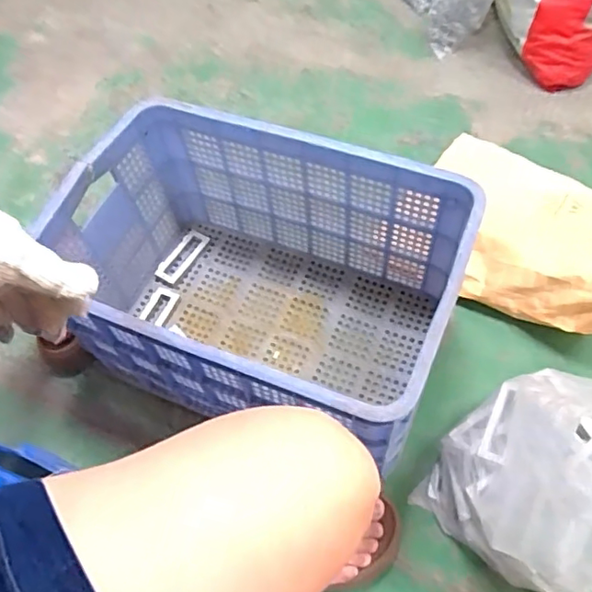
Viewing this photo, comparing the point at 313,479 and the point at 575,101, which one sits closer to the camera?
the point at 313,479

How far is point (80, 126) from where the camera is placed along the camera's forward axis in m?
1.21

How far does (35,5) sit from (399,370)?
130.6 cm

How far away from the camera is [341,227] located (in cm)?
91.4

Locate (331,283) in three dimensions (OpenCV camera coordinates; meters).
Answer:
(0.061, -0.022, 0.983)

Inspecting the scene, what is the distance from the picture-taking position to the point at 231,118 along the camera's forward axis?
809 mm

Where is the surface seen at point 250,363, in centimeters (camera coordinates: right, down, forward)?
(-4.9, 7.3, 61.4)

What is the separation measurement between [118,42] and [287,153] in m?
0.80

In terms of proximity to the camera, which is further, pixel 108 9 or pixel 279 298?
pixel 108 9

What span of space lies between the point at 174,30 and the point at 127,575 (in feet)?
4.45

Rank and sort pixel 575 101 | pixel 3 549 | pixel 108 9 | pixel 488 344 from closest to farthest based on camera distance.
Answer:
pixel 3 549
pixel 488 344
pixel 575 101
pixel 108 9

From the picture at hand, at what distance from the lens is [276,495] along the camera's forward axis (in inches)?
13.16

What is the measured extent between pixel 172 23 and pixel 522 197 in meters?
0.94

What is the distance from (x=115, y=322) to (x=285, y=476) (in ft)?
1.26

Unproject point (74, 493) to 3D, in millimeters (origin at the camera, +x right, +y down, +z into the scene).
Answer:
(-139, 124, 356)

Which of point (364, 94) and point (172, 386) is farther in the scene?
point (364, 94)

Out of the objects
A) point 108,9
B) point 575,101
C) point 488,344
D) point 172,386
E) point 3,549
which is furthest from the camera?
point 108,9

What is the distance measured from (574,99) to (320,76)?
0.54 meters

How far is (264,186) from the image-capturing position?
90.3 cm

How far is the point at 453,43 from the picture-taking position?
4.309 feet

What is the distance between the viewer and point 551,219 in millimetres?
979

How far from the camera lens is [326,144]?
2.541 feet

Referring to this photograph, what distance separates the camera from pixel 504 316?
93.5 centimetres
